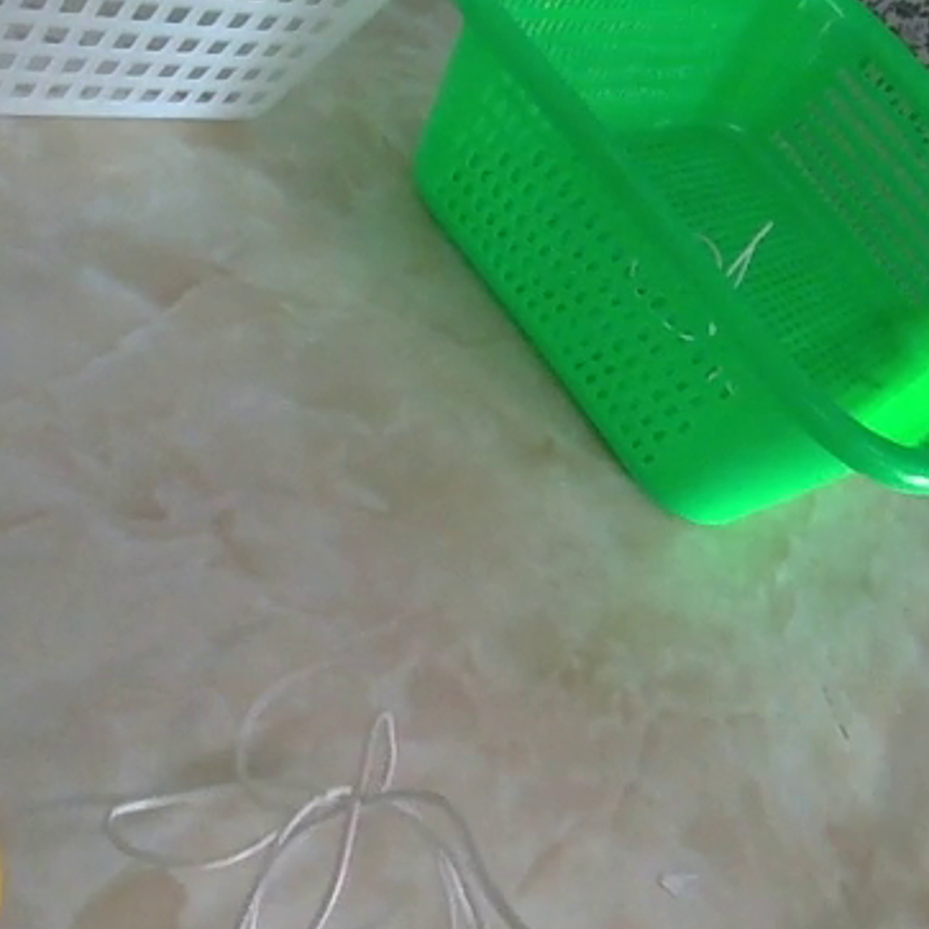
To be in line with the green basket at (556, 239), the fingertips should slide 2 centimetres right.
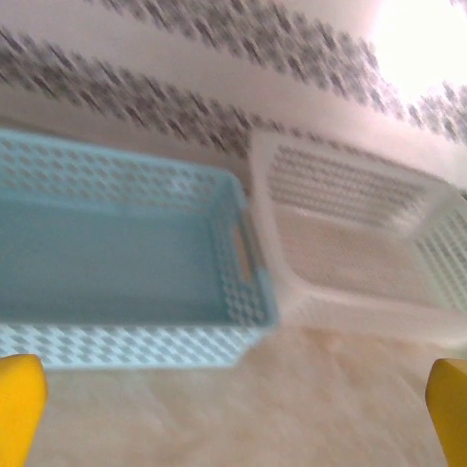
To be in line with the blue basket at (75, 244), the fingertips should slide 17 centimetres left.
